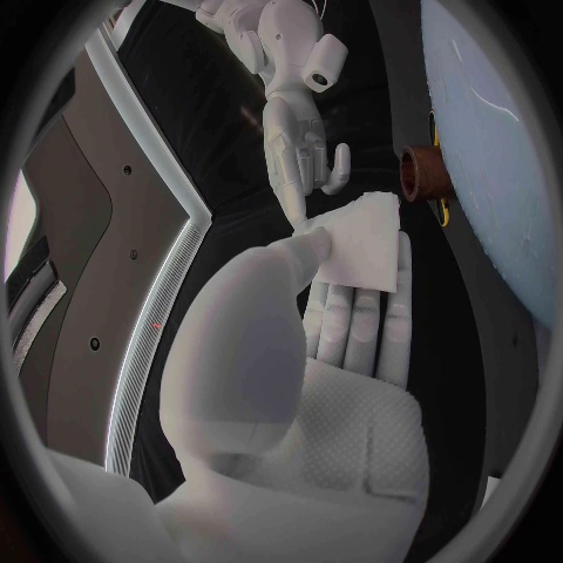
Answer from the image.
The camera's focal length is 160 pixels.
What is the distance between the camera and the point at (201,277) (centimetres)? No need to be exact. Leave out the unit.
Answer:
110
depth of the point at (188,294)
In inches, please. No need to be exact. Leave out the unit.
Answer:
43
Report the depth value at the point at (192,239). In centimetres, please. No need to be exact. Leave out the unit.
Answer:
128
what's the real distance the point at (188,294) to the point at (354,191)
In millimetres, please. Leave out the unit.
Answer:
1250
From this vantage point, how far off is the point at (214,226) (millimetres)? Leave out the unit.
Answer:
1369
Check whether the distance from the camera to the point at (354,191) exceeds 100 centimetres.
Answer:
no
